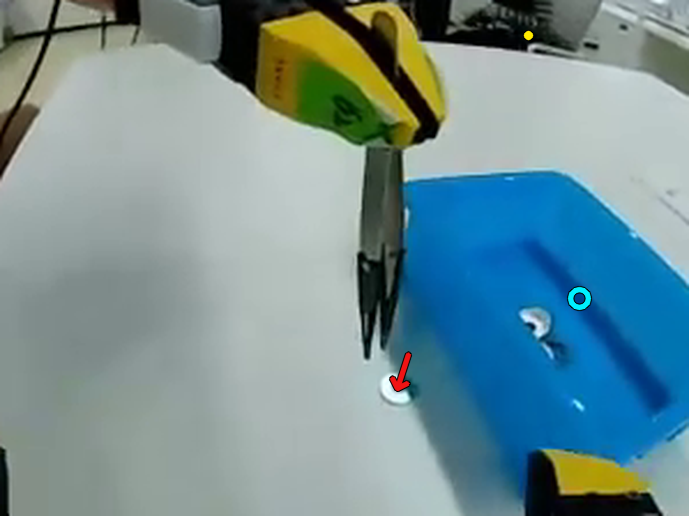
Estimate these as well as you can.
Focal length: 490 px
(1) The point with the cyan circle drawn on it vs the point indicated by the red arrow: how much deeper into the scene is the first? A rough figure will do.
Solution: About 58 mm
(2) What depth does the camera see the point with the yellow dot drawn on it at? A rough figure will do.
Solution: About 1940 mm
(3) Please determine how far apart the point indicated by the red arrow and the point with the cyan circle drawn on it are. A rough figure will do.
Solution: About 134 mm
